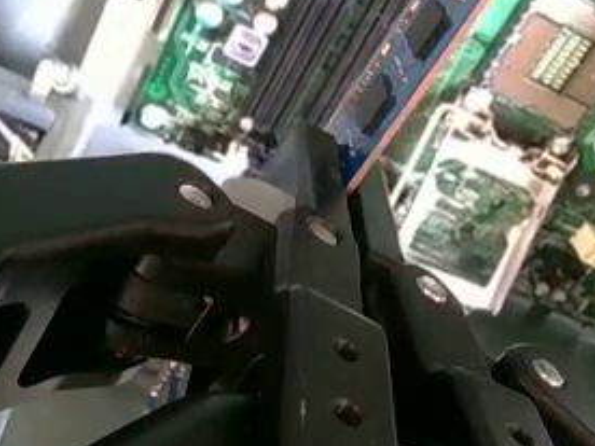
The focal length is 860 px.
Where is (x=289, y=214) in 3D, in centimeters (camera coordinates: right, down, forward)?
(-0.1, -0.1, 12.9)

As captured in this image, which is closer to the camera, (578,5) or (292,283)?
(292,283)

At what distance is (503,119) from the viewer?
0.29m

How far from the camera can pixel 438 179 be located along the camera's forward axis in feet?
0.99

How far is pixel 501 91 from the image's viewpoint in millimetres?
282

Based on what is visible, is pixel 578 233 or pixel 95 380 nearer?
pixel 95 380

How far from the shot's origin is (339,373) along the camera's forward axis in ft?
0.29

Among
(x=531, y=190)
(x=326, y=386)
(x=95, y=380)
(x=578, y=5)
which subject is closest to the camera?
(x=326, y=386)

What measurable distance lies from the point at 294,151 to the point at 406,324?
45mm

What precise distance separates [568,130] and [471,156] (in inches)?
1.35

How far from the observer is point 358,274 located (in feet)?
0.39

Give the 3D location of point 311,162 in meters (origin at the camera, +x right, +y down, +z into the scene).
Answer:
(0.002, -0.010, 0.144)

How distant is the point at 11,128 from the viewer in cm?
26.3

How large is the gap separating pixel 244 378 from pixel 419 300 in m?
0.03

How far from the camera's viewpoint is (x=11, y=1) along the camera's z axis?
27.8cm

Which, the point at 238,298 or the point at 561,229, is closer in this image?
the point at 238,298

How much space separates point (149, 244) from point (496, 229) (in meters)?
0.23

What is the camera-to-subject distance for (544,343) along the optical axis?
332 mm

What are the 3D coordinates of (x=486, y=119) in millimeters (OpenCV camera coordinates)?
(63, -35, 287)

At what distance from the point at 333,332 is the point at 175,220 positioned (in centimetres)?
2.5

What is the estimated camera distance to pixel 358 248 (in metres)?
0.14

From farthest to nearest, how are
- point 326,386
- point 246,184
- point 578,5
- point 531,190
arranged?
point 531,190, point 578,5, point 246,184, point 326,386
